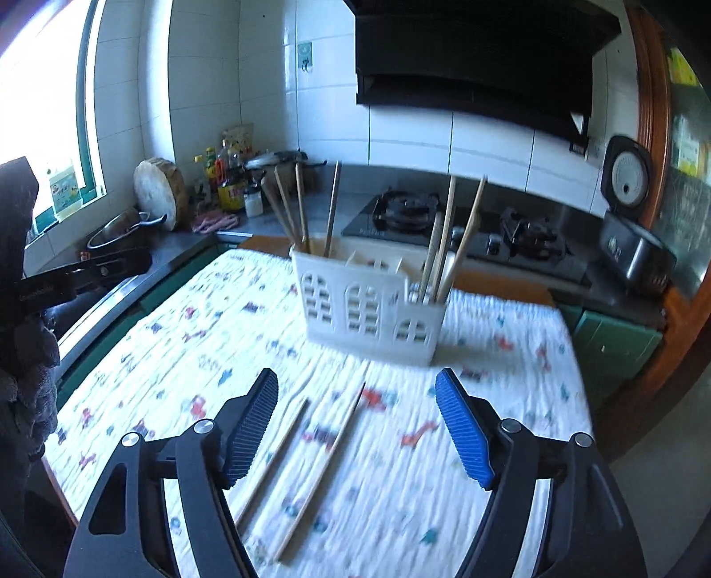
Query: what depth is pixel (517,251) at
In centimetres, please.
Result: 70.4
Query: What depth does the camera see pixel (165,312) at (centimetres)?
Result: 45.9
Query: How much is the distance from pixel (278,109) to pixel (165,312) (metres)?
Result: 1.052
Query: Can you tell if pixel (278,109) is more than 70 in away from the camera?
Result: no
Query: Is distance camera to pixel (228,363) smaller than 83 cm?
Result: yes
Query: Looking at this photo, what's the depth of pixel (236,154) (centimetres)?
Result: 85.9
